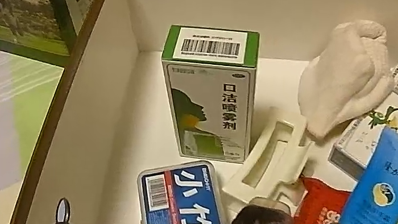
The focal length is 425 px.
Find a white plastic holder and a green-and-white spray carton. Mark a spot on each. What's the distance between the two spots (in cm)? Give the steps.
White plastic holder: pixel (268, 164), depth ≈ 30.8 cm
Green-and-white spray carton: pixel (211, 96), depth ≈ 26.6 cm
Gap in the image plane ≈ 6.3 cm
Depth gap = 30.8 − 26.6 = 4.2 cm
Straight-line distance = √(gap in the image plane² + depth gap²) = √(6.3² + 4.2²) = 7.6 cm
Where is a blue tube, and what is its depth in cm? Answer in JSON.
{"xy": [382, 198], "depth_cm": 28.1}
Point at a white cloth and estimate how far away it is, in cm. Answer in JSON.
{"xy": [348, 84], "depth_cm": 30.3}
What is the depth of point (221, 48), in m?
0.246
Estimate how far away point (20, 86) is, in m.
0.392
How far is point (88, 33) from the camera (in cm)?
27.3
